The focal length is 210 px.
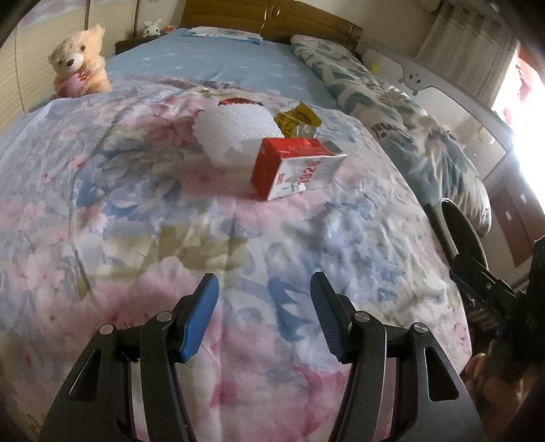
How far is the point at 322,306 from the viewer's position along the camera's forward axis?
9.3 cm

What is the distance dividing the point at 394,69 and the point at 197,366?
74.84 inches

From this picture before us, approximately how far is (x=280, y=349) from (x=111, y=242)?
0.473 ft

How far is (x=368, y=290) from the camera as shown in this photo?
0.16 m

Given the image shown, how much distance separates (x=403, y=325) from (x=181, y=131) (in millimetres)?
315

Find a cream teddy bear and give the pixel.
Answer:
[80,61]

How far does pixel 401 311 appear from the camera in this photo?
0.15 meters

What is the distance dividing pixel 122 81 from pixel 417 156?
2.528 feet

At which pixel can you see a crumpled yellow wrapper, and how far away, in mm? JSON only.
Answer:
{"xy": [298, 117], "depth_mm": 228}

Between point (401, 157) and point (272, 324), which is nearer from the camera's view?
point (272, 324)

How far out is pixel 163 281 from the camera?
12.6cm

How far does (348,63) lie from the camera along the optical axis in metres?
1.12

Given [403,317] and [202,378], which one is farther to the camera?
[403,317]

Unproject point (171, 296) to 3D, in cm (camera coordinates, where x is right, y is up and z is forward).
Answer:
(-6.0, -4.8, 12.2)

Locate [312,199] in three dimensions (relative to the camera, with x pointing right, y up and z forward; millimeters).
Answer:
(49, 25, 206)

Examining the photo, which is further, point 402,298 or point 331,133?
point 331,133

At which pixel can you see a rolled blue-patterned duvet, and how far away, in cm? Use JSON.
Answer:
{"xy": [392, 112], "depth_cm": 46.2}

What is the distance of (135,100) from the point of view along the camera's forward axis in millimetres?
248

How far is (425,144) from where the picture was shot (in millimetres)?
406

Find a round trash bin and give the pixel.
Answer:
(460,224)

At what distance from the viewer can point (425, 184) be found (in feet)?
1.10
